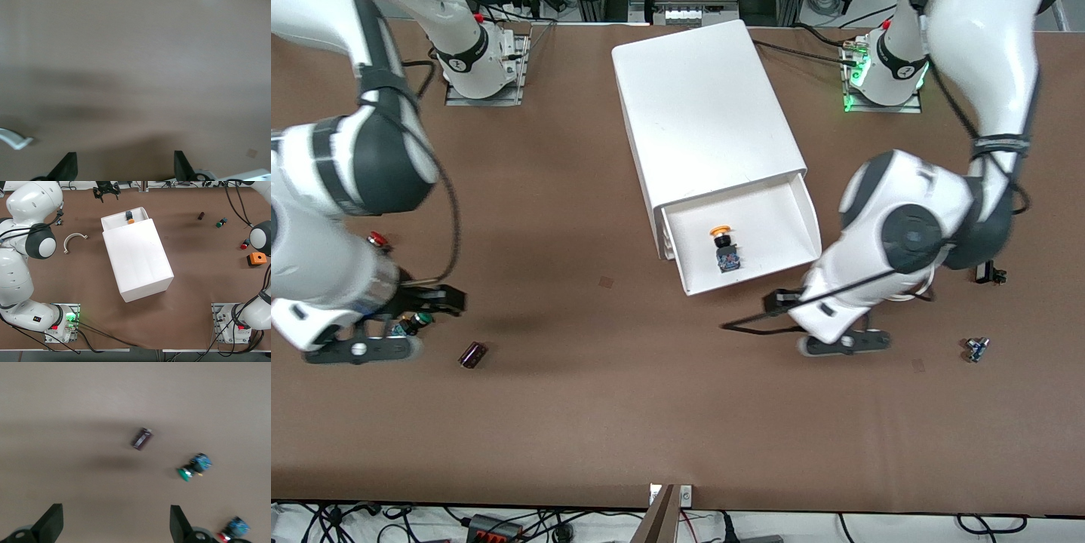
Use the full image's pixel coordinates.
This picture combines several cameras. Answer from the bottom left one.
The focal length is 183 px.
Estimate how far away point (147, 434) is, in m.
0.431
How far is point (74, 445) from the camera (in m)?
0.452
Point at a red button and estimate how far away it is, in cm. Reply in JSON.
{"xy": [233, 530], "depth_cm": 48.8}
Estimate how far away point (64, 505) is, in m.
0.477
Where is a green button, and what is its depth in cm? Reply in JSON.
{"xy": [192, 468], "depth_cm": 45.3}
